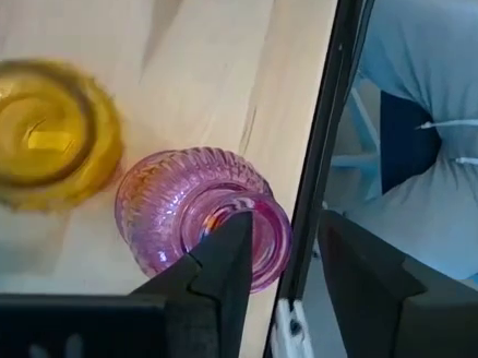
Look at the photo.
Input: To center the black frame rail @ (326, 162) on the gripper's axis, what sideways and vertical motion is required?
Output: Go 3.7 centimetres to the right and 2.6 centimetres down.
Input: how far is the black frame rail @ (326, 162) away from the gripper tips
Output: It's 14.0 centimetres.
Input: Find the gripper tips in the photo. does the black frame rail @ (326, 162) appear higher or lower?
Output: The black frame rail @ (326, 162) is higher in the photo.
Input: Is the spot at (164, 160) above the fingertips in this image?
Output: Yes.
